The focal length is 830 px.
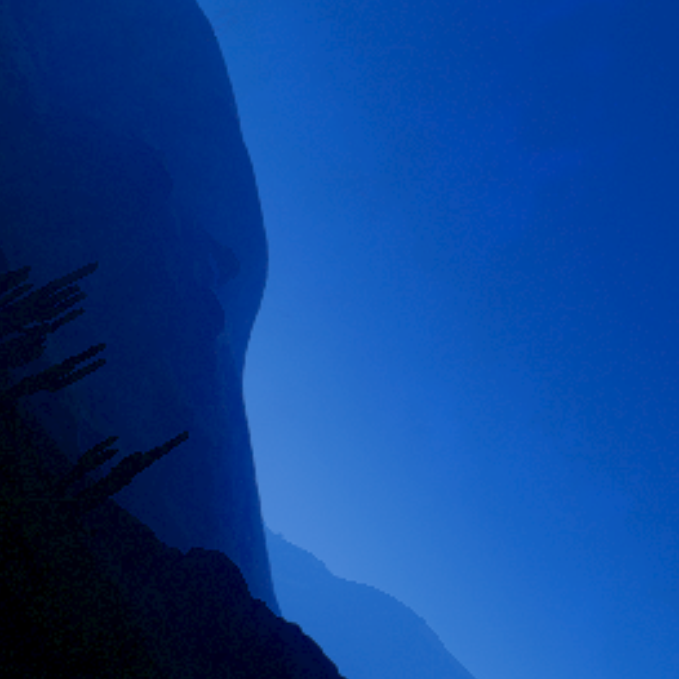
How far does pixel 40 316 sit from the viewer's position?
107ft

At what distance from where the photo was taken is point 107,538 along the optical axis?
1203 inches

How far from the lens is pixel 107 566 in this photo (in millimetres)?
24858

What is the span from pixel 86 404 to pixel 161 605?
104ft

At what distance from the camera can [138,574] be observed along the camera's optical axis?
3171 centimetres

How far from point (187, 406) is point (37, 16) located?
41800 millimetres

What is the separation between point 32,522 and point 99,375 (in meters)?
51.1

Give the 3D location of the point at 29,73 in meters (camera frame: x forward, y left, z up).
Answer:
(77.32, 27.33, 23.50)

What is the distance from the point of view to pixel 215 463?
75.5 metres

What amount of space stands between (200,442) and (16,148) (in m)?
27.8

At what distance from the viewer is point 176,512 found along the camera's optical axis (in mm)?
65474

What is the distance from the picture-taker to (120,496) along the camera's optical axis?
197ft

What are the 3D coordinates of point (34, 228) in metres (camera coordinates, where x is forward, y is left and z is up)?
(65.29, 22.89, 8.27)

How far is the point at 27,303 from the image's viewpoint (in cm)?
3468

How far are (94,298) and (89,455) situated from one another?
1829 inches

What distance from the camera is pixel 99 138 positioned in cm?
8136

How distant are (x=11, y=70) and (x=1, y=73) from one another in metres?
2.56

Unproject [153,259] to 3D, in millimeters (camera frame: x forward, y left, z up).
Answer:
(78065, 16874, 7191)
